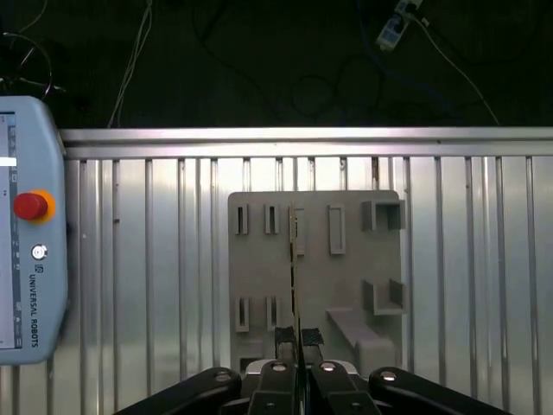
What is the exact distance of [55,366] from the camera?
406mm

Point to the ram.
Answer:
(294, 233)

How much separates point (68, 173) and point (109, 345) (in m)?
0.21

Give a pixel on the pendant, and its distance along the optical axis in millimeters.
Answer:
(30, 234), 370 millimeters

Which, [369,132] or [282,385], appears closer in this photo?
[282,385]

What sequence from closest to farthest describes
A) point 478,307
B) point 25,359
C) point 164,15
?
point 25,359, point 478,307, point 164,15

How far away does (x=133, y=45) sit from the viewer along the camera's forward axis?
126.0cm

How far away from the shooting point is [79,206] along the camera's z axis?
16.21 inches

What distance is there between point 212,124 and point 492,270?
1.05 m

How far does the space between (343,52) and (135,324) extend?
1.21 meters

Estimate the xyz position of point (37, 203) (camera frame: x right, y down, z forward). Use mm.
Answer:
(-249, -9, 352)

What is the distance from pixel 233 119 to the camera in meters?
1.26

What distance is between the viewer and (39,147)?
0.37m

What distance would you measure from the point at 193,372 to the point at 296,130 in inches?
12.57

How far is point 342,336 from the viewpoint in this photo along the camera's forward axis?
411 millimetres

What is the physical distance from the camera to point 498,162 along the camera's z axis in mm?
433

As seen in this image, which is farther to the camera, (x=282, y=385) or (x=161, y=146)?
(x=161, y=146)

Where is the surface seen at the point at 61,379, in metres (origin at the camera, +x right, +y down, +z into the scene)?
(-0.258, 0.202, 0.405)

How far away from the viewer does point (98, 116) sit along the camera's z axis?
48.78 inches
